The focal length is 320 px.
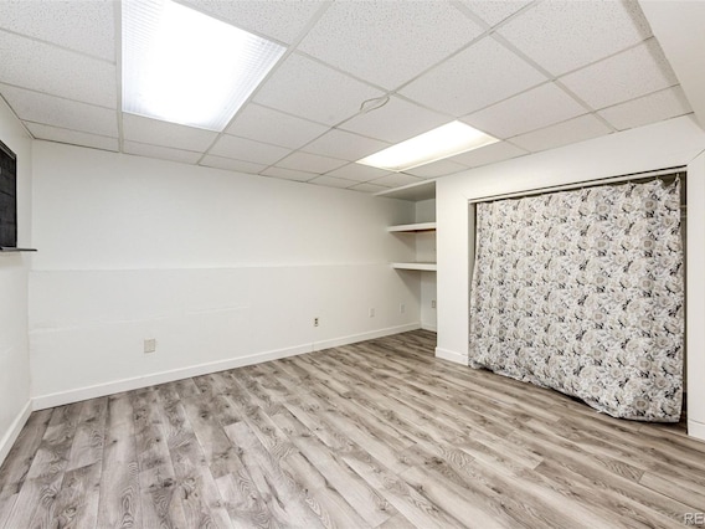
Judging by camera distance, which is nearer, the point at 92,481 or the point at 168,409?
the point at 92,481

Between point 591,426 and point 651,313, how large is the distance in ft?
3.24

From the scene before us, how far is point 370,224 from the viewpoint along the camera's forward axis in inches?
201

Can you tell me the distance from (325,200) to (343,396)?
8.93ft

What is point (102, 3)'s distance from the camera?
1.35 metres

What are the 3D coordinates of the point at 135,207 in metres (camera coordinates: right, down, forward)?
(-2.18, -0.57, 3.35)

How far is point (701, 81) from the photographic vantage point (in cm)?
155

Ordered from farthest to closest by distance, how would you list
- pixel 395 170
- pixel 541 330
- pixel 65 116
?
pixel 395 170 > pixel 541 330 > pixel 65 116

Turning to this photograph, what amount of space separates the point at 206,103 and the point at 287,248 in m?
2.24

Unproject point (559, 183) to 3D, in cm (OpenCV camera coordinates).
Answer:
(192, -75, 287)

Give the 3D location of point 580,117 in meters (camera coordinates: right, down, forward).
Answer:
(1.65, -1.06, 2.23)

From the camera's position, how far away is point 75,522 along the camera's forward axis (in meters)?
1.63

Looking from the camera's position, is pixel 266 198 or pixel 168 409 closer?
pixel 168 409

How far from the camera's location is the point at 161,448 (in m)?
2.22

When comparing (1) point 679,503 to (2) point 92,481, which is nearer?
(1) point 679,503

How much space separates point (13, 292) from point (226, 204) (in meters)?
1.95

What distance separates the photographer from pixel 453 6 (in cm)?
129

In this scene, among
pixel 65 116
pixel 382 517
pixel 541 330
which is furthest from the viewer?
pixel 541 330

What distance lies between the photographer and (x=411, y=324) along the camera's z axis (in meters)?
5.53

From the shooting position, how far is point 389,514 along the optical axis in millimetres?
1594

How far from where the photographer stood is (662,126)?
7.44 ft

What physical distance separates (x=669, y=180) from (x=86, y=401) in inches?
212

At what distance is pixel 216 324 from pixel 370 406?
6.60 ft
